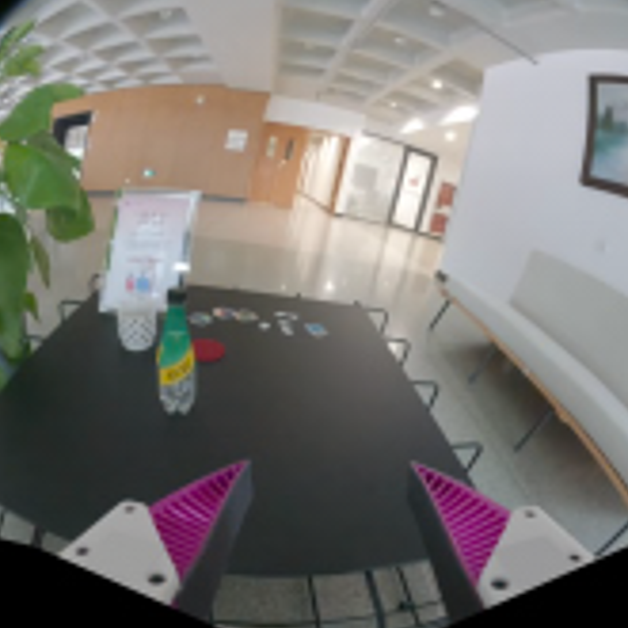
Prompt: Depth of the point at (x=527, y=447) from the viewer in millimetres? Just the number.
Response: 1167

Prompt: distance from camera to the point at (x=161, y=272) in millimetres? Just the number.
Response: 795

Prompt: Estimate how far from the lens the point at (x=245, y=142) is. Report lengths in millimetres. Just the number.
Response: 6007

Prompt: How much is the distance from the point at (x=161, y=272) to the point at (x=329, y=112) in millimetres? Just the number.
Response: 6971

